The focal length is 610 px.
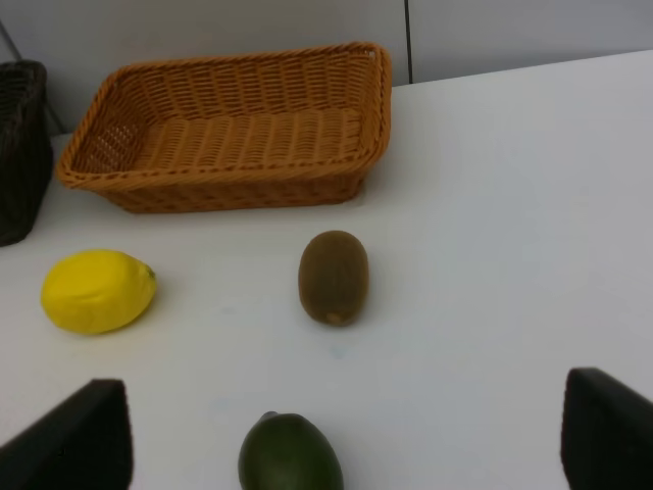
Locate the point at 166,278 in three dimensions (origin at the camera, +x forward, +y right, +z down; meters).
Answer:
(0.523, -0.134, 0.024)

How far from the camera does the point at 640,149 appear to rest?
53.8 centimetres

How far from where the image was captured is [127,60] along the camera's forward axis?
66.7 cm

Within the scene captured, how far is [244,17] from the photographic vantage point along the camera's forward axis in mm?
630

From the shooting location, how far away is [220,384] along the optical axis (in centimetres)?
44.3

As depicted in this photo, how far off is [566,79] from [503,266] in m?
0.259

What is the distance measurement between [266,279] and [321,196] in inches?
3.55

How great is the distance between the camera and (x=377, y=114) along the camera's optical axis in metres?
0.527

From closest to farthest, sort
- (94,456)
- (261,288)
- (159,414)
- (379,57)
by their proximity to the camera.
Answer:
(94,456)
(159,414)
(261,288)
(379,57)

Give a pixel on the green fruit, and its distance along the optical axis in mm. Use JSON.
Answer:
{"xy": [291, 453], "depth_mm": 344}

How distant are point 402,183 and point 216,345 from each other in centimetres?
22.2

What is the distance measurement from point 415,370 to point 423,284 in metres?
0.076

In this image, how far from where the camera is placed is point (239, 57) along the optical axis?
2.053 feet

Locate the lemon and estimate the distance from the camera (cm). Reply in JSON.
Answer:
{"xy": [97, 292], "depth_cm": 45.0}

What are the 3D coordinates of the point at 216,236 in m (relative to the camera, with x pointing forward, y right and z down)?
(0.549, -0.096, -0.012)

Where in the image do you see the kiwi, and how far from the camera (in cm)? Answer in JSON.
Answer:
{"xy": [333, 277], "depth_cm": 44.4}

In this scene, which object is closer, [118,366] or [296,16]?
[118,366]

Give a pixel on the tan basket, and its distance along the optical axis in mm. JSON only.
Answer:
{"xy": [235, 128], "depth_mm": 659}

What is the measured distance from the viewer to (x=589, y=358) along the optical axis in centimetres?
41.1

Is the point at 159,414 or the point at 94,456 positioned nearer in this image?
the point at 94,456

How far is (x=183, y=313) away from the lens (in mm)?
493
